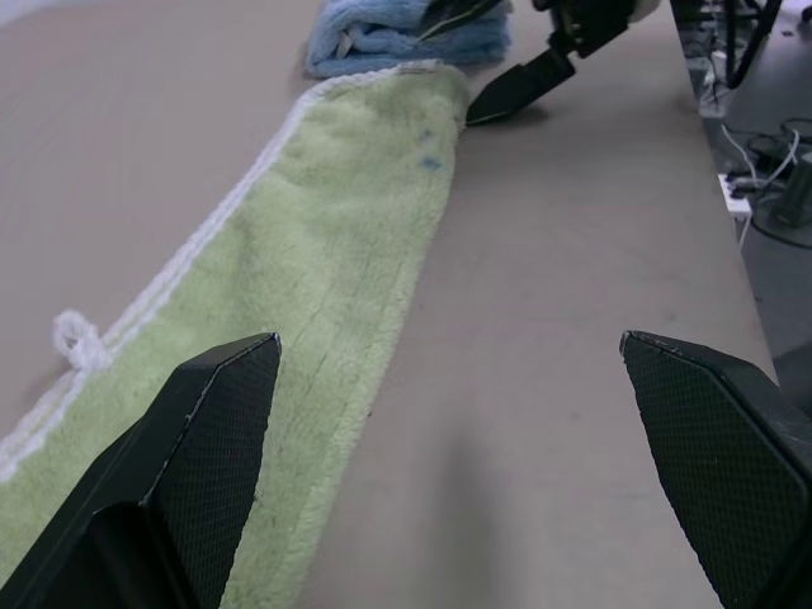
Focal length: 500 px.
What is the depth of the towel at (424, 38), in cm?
36.9
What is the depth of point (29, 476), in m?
0.165
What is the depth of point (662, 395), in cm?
8.7
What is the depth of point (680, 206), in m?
0.229
